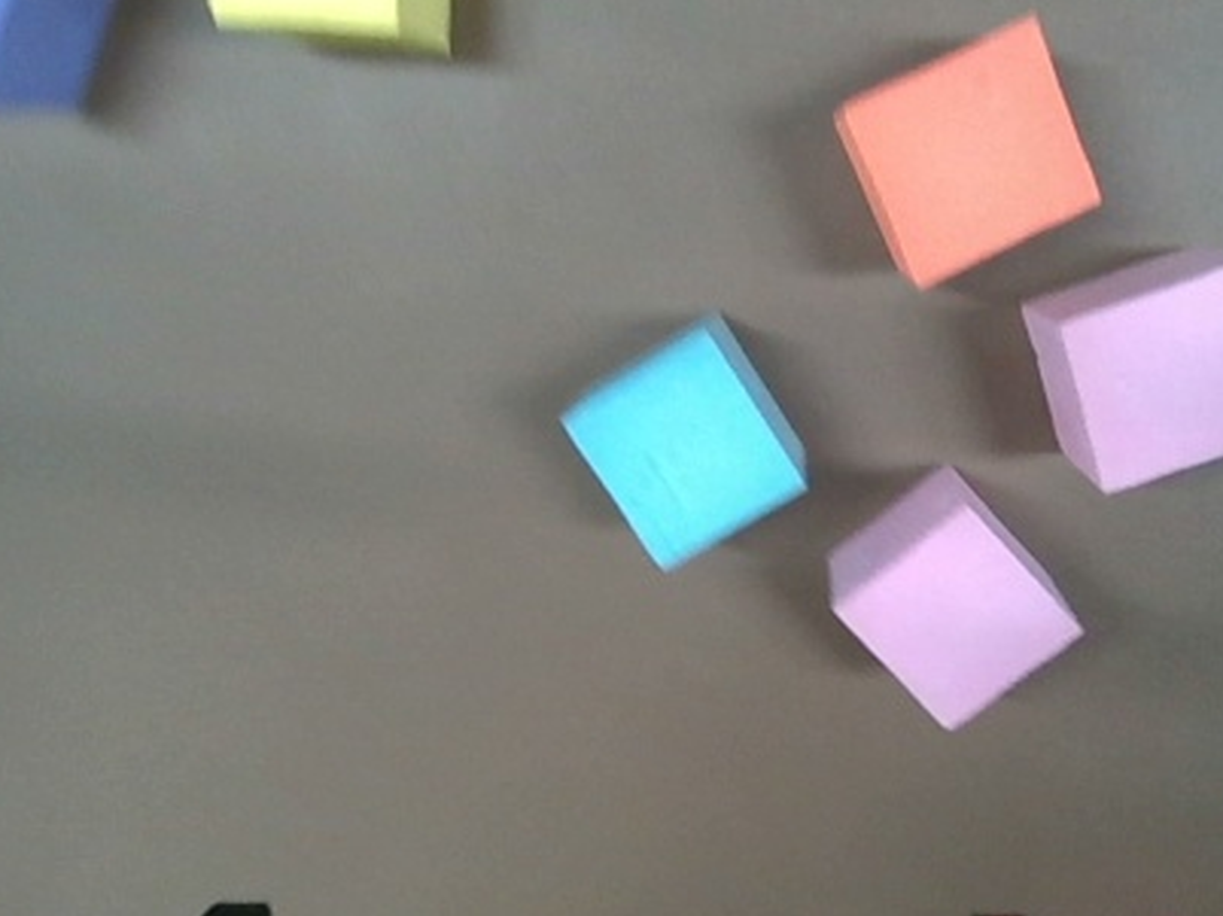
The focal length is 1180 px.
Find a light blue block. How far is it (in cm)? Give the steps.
Position in the image: (682, 436)
Endpoints: (638, 363), (740, 525)
Span in pixels = √((740 − 638)² + (525 − 363)²) = 191 px
True span ≈ 6.5 cm
Distance = focal length × true span ÷ span in pixels = 1180 × 6.5 ÷ 191 = 40.2 cm
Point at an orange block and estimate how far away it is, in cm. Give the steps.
Position in the image: (968, 156)
Endpoints: (871, 201), (1067, 110)
Span in pixels = √((1067 − 871)² + (201 − 110)²) = 216 px
True span ≈ 6.4 cm
Distance = focal length × true span ÷ span in pixels = 1180 × 6.4 ÷ 216 = 35.0 cm
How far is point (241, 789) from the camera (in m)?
0.520
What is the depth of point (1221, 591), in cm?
45.7
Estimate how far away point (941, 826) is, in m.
0.496
